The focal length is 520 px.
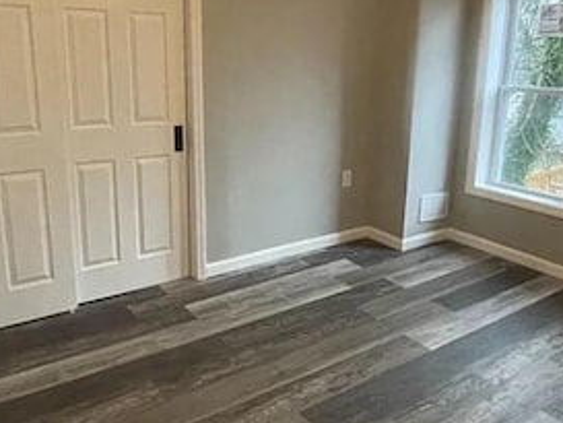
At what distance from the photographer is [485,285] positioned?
302cm

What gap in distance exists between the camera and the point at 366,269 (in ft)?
10.6

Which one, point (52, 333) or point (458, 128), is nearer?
point (52, 333)

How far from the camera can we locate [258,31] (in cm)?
278

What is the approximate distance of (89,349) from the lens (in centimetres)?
240

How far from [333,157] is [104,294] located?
62.6 inches

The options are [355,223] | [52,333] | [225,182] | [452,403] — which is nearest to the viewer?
[452,403]

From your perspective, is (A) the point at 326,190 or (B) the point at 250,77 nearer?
(B) the point at 250,77

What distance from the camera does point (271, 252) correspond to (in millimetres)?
3301

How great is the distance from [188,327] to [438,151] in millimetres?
1942

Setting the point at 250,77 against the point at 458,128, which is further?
the point at 458,128

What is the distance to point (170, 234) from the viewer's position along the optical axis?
2.95 meters

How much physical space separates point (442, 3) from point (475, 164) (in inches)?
41.8

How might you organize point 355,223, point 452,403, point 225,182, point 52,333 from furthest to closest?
point 355,223
point 225,182
point 52,333
point 452,403

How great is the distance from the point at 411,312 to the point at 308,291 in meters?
0.55

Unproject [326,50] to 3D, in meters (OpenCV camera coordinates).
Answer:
(0.28, -1.00, 3.07)

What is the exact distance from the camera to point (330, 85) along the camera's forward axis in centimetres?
318

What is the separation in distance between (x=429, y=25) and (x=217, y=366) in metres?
2.24

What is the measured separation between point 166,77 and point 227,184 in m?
0.71

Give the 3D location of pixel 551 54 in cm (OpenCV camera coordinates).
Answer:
(159, -94, 299)

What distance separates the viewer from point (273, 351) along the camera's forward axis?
2401 mm

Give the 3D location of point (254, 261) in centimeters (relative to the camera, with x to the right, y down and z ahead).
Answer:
(-17, 27, 324)

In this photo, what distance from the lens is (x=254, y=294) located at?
290cm
